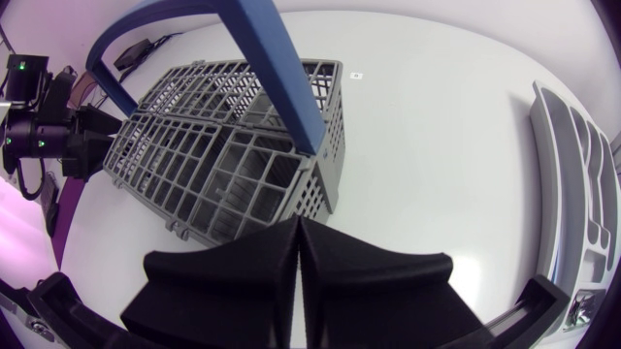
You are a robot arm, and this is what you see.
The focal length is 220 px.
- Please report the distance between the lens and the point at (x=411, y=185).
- 213 mm or so.
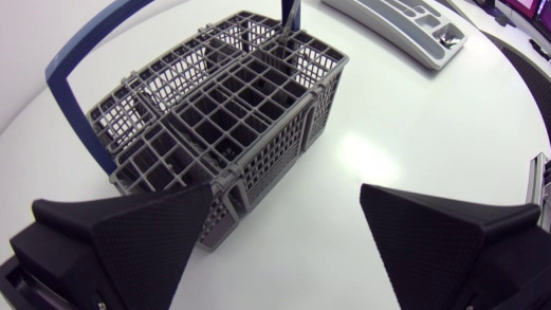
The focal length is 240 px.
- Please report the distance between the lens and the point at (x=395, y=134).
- 308 mm or so.
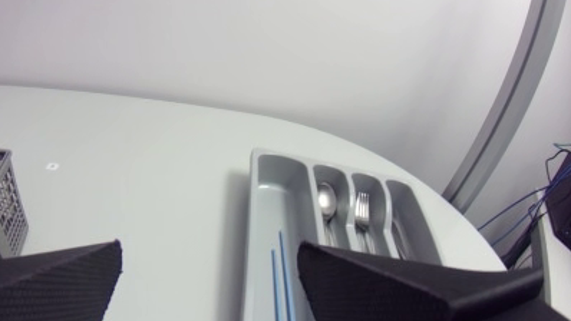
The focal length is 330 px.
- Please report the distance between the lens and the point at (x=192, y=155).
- 523 mm or so.
